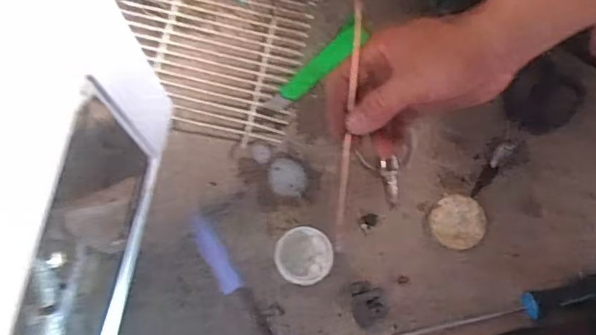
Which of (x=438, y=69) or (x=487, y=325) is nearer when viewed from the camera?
(x=438, y=69)

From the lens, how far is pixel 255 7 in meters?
0.649

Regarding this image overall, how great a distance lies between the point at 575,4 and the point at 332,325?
36.6 centimetres

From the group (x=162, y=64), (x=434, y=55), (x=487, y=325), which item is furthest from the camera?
(x=162, y=64)

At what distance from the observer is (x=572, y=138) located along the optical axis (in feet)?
2.022

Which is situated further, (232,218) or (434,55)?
(232,218)

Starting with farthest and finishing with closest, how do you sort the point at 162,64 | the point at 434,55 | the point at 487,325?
the point at 162,64
the point at 487,325
the point at 434,55

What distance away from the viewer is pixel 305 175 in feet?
2.007

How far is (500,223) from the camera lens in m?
0.602

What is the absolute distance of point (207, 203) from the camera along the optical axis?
59.9 cm

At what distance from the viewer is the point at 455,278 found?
0.586 m

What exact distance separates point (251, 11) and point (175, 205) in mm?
238

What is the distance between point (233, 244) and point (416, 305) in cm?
19.8

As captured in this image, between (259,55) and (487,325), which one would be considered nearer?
(487,325)

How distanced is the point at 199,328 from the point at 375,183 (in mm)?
239

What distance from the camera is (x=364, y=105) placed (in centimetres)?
41.4

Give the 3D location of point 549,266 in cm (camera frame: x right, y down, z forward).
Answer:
(26.2, 10.3, 58.5)

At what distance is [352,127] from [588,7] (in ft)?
0.582

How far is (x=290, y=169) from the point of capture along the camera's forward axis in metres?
0.614

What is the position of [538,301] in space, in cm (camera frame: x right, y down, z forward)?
(23.8, 13.3, 55.7)

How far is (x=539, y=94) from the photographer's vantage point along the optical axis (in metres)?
0.622

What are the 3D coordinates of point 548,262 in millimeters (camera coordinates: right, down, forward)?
(261, 99, 586)

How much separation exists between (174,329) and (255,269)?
102 millimetres
